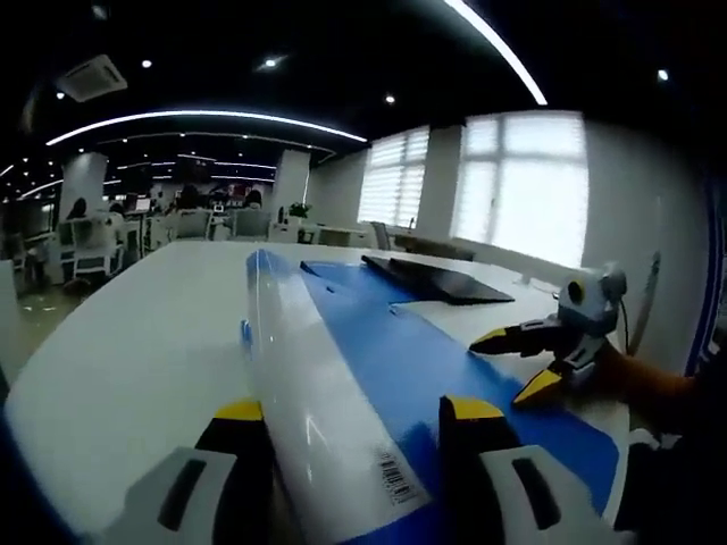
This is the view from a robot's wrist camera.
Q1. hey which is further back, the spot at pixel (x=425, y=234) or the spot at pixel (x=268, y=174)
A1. The spot at pixel (x=268, y=174).

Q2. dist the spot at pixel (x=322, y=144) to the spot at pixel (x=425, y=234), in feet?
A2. Approximately 11.8 ft.

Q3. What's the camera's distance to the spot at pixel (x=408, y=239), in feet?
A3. Approximately 10.5 ft.

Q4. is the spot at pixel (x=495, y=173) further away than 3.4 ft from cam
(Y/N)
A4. Y.

